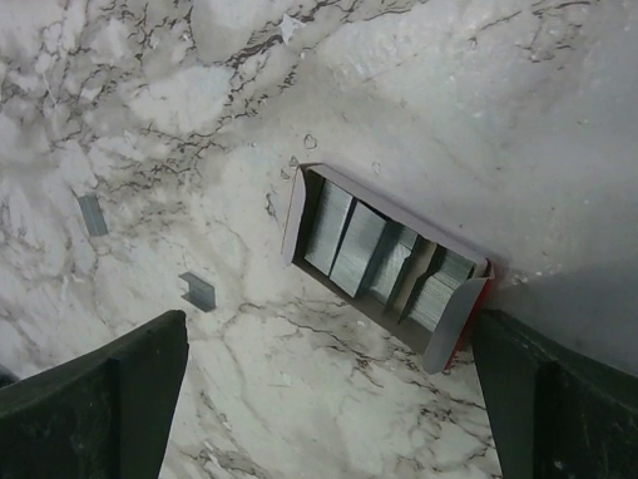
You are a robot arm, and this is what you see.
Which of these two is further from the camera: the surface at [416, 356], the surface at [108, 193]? the surface at [108, 193]
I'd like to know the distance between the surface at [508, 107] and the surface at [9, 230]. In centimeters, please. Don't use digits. forty-three centimetres
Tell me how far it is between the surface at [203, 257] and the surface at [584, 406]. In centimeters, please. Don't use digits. nineteen centimetres
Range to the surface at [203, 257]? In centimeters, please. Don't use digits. twenty-four centimetres
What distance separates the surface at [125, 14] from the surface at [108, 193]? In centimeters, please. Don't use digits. ten centimetres
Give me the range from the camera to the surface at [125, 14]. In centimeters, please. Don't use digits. twenty-two centimetres
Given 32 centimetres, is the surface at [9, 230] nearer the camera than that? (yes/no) no
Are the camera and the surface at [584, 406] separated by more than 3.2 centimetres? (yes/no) yes
